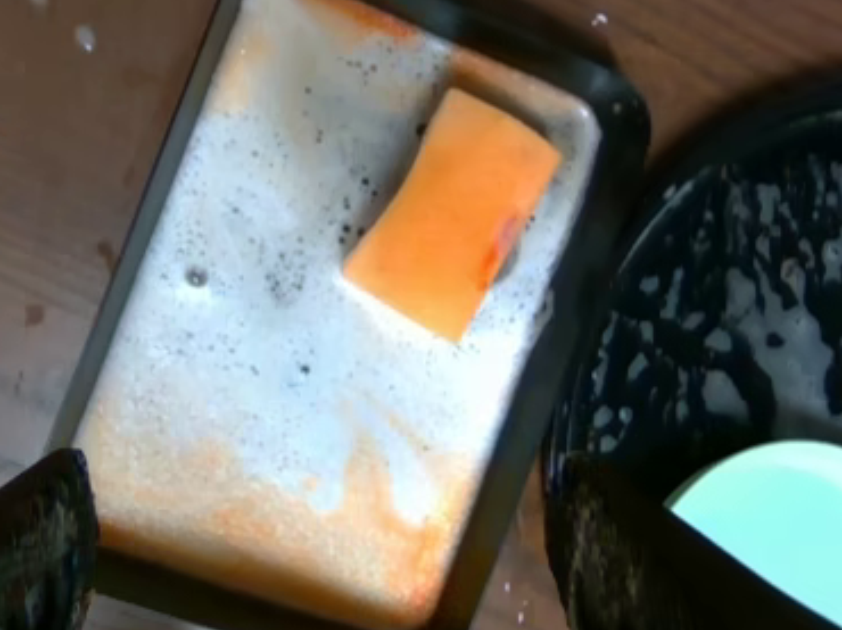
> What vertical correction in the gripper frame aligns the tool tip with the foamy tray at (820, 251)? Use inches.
down: 3.7 inches
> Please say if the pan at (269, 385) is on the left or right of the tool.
left
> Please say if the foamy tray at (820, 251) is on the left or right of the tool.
right
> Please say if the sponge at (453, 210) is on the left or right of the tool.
right
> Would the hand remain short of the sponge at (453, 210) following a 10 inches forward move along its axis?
no
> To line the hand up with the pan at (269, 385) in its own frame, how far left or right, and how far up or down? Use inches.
left: 0.9 inches; down: 5.1 inches
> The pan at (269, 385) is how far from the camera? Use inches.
12.6 inches
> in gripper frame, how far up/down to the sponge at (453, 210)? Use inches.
down: 2.2 inches
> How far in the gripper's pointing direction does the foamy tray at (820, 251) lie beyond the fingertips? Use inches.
9.6 inches
